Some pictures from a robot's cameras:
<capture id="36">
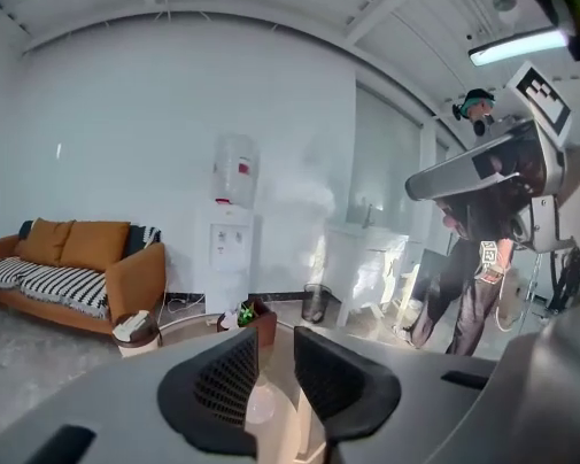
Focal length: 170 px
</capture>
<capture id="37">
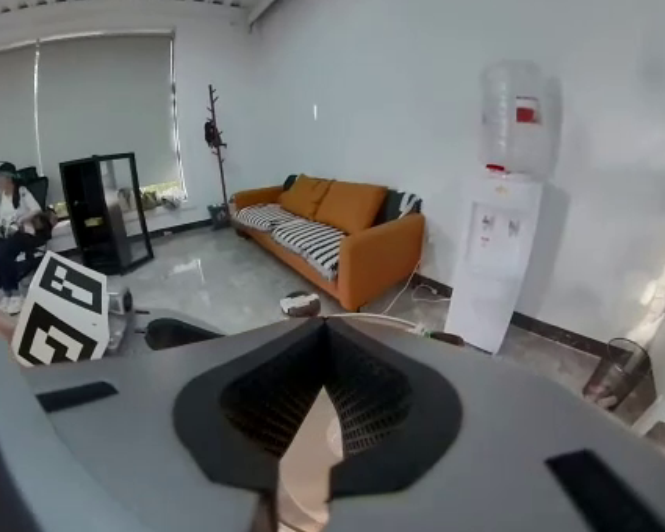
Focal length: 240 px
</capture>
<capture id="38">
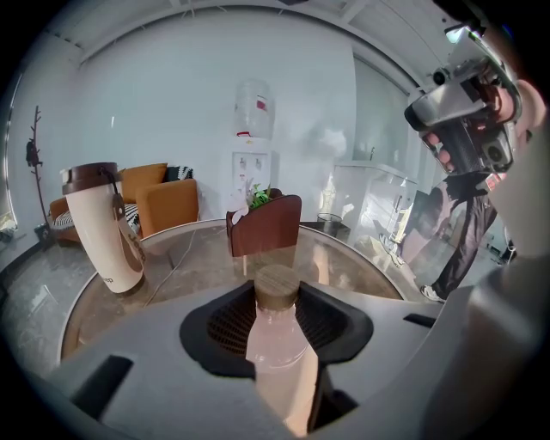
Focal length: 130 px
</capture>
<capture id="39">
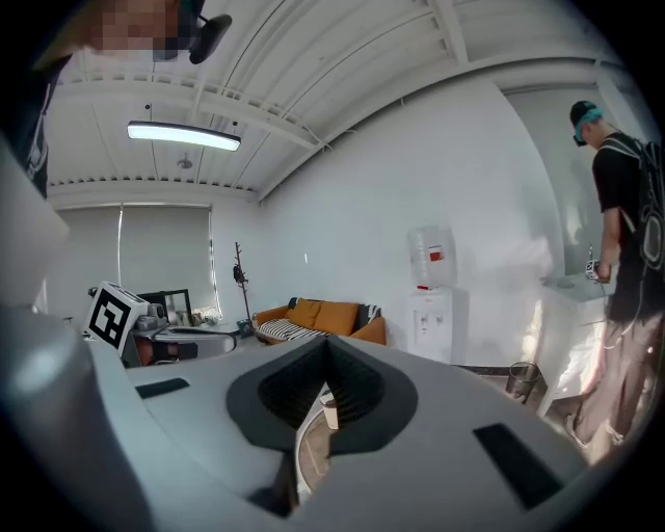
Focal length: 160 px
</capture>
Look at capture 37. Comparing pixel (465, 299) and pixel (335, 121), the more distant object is pixel (335, 121).
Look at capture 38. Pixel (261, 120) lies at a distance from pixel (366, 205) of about 3.5 feet.
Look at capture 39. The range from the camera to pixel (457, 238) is 3.4 feet.
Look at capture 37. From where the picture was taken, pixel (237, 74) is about 7.2 feet away.
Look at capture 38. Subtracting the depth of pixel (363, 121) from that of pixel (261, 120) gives -1.2 feet.
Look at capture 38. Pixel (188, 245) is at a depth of 1.0 feet.
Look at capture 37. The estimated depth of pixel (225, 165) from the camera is 8.8 feet.
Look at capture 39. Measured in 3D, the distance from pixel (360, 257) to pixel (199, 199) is 10.0 feet.
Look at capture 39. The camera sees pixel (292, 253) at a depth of 8.4 feet.
